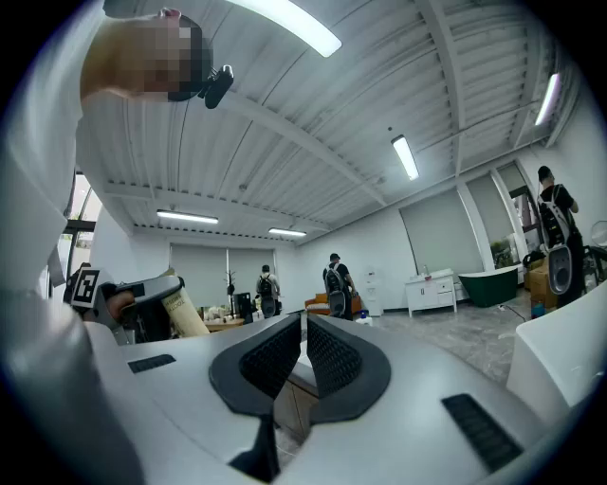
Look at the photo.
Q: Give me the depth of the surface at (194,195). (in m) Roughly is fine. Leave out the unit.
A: 2.2
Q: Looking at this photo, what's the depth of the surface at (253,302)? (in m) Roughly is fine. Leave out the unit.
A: 4.2
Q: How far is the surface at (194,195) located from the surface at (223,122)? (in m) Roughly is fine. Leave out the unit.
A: 1.6
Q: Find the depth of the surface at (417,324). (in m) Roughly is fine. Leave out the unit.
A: 1.9
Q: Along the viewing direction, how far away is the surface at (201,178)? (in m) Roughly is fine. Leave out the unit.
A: 1.9
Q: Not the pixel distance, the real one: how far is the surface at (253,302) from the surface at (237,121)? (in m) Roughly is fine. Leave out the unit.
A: 4.5
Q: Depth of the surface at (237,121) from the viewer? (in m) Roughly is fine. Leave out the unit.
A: 1.2
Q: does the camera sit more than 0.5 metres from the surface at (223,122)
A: Yes
